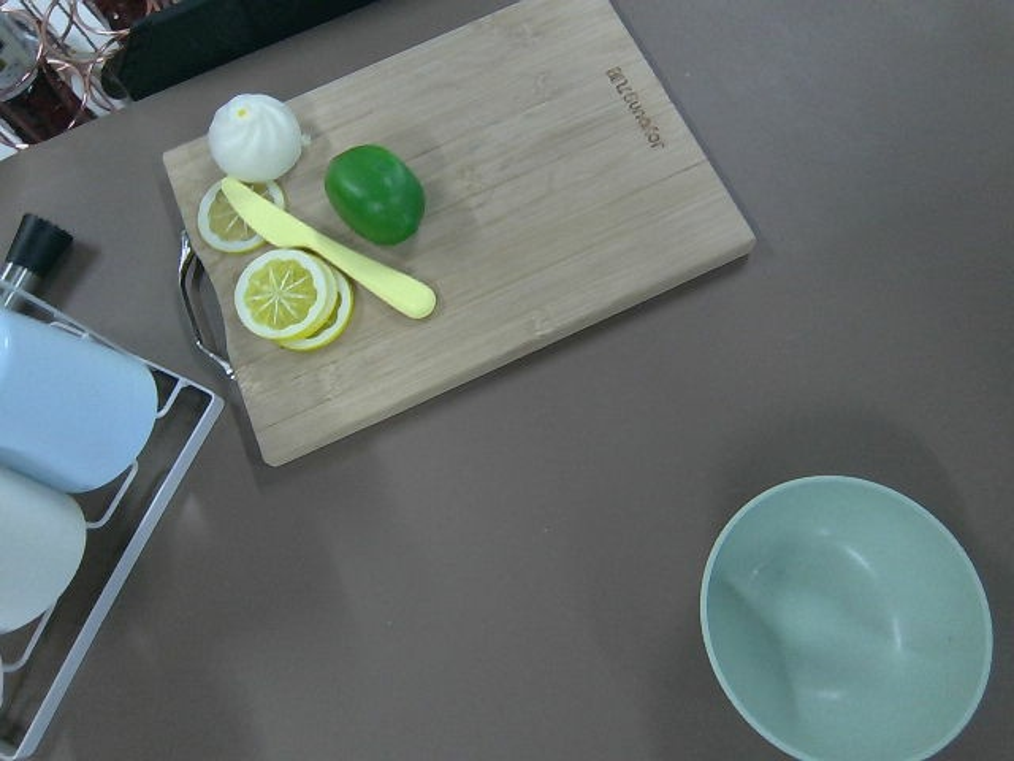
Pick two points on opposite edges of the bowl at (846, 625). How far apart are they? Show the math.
Actual span ≈ 14.1 cm
Edges: (701, 618), (989, 618)
Span in pixels = 989 − 701 = 288 px
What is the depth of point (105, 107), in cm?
60.9
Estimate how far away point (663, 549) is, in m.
0.424
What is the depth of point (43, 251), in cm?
49.5
